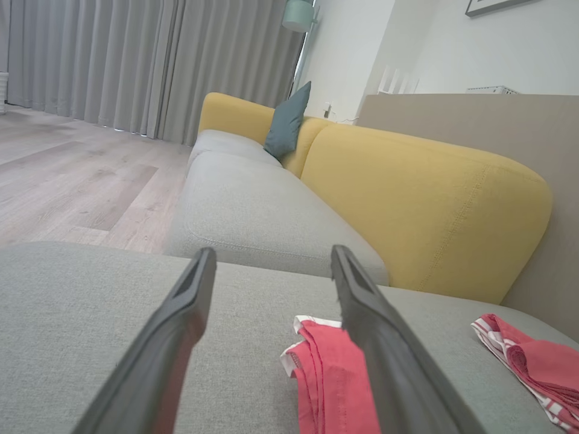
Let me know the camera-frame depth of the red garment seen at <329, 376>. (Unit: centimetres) 22.9
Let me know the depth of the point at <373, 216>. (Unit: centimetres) 97.5
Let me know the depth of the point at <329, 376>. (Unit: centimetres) 22.9
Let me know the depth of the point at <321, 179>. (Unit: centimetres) 144.8
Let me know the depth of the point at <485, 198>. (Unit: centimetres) 68.8
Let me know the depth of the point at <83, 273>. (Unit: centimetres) 34.9
